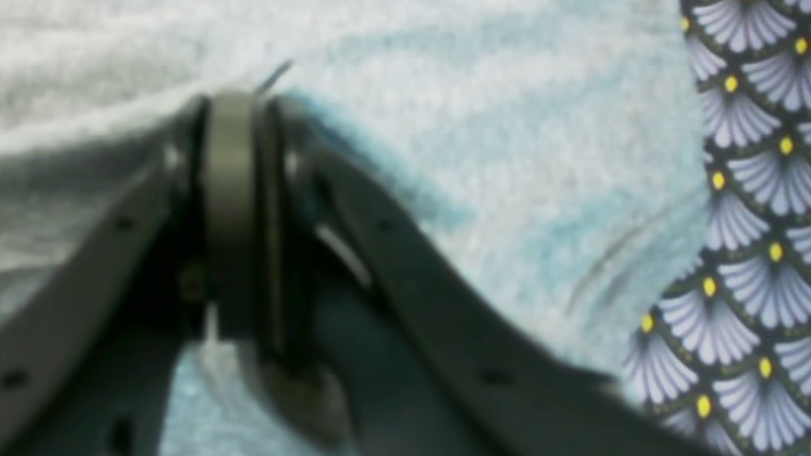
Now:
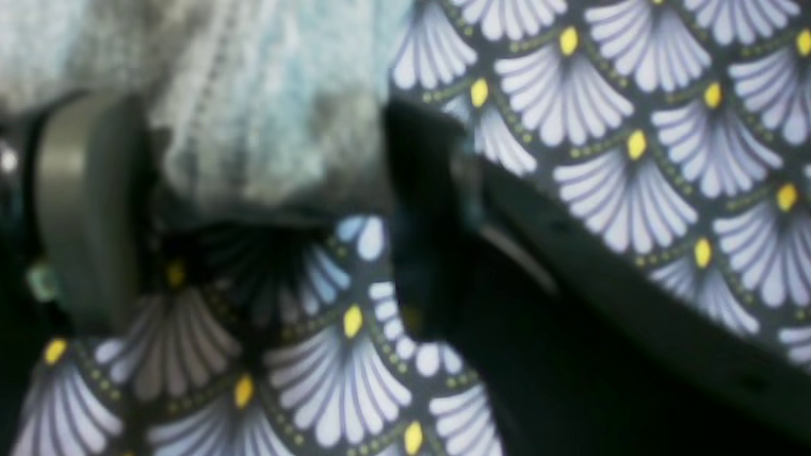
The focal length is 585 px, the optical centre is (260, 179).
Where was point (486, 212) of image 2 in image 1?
on the gripper
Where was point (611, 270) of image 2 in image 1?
on the gripper
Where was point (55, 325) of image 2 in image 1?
on the gripper
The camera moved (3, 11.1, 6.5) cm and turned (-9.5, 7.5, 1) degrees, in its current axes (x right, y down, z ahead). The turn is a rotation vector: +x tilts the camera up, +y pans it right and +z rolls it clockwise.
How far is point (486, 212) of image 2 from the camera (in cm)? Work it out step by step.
Match in image 1: it moves with the camera, so can't triangulate
Depth ≈ 8.1 cm
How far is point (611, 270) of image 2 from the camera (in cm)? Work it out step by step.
Match in image 1: it moves with the camera, so can't triangulate
Depth ≈ 6.9 cm
